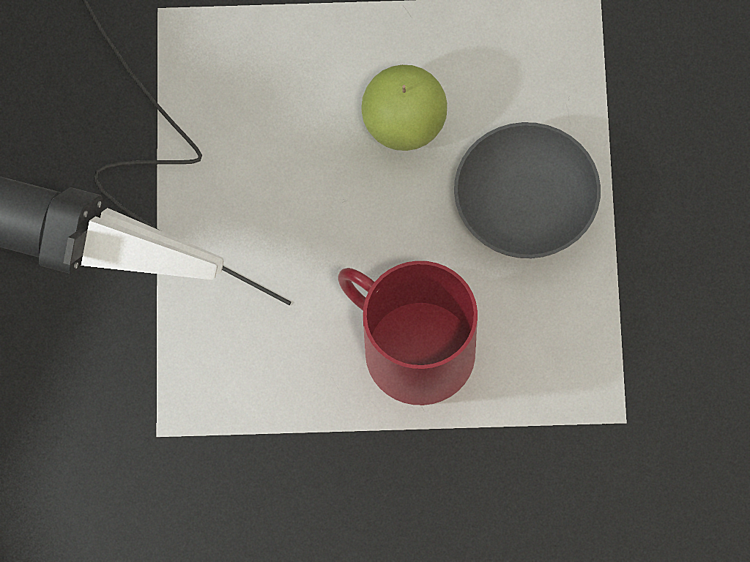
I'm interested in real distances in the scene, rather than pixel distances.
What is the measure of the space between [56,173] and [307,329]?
0.26m

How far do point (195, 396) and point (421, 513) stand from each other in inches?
8.21

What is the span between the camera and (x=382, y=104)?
2207mm

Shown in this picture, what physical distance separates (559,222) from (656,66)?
0.17 metres

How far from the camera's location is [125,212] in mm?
2241

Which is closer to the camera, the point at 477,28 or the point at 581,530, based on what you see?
the point at 581,530

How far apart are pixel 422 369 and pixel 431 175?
0.22 m

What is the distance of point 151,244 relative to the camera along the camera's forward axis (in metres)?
1.97

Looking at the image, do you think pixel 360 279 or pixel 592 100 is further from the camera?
pixel 592 100

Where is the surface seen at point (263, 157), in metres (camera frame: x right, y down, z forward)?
(-0.094, -0.104, 2.259)

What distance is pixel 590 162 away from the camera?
2.22m

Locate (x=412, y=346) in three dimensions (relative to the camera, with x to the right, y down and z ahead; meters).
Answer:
(0.031, 0.054, 2.194)

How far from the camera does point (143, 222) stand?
7.338 feet

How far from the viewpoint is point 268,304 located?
7.262ft

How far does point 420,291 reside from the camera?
2.18 metres

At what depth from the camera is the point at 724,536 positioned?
2139 mm
